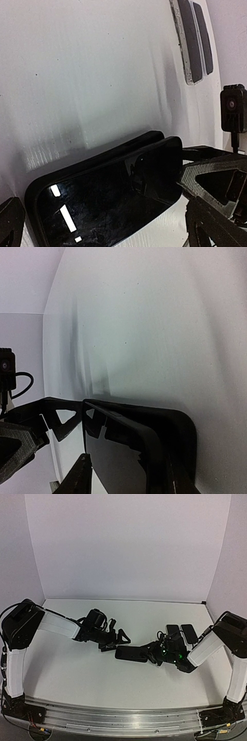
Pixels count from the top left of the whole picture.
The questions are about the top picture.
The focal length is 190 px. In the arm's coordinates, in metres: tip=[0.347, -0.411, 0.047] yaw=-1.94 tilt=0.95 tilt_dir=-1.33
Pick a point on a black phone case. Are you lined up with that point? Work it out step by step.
Black phone case: pixel (92, 159)
Where the gripper would land if lowered straight down: (76, 200)
Error right in the picture ~ 0.022 m
Error up in the picture ~ 0.021 m
Picture right, in the arm's axes = (cos(yaw), sin(yaw)) = (cos(-1.94), sin(-1.94)) = (-0.361, -0.933)
Picture up, in the arm's axes = (-sin(yaw), cos(yaw)) = (0.933, -0.361)
Move = error right * picture right + error up * picture up = 0.022 * (-0.361, -0.933) + 0.021 * (0.933, -0.361) = (0.012, -0.028) m
New position = tip + move = (0.347, -0.411) + (0.012, -0.028) = (0.359, -0.439) m
Distance to move = sqrt(0.012**2 + (-0.028)**2) = 0.030 m
Lined up (within 0.02 m)? 0.030 >= 0.02, so no
